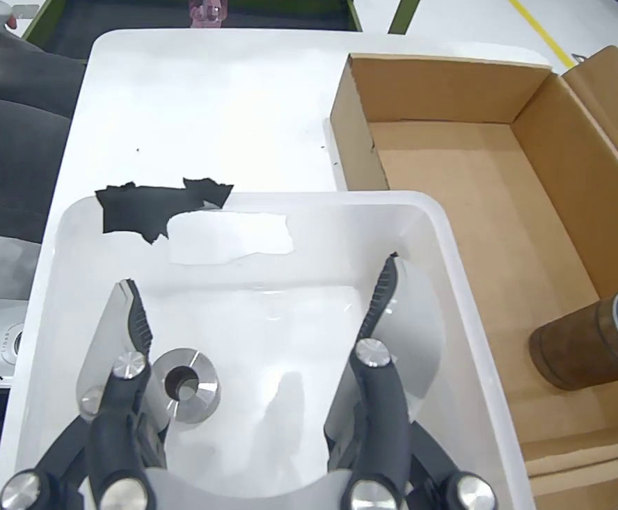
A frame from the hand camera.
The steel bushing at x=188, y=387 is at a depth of 173mm.
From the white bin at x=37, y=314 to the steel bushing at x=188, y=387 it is 84mm.
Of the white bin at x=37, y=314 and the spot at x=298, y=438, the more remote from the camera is the spot at x=298, y=438.
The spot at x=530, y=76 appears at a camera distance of 347mm.
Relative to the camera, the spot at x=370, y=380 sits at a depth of 82mm.
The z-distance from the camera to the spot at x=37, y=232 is 402mm.
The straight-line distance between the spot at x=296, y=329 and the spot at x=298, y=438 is 73mm.
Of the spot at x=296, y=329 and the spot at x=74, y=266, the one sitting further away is the spot at x=296, y=329.
